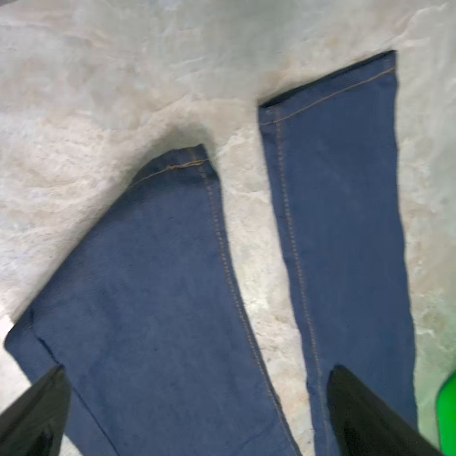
fingers to the trousers @ (134, 316) forward along the gripper's axis: 0.12 meters
TCP move to the denim @ (329, 125) (L/R, U/D, F/B): Right: 0.13 meters, then up: 0.03 meters, then forward: 0.22 meters
the trousers @ (134, 316) lateral offset from jaws: Left: 0.05 meters
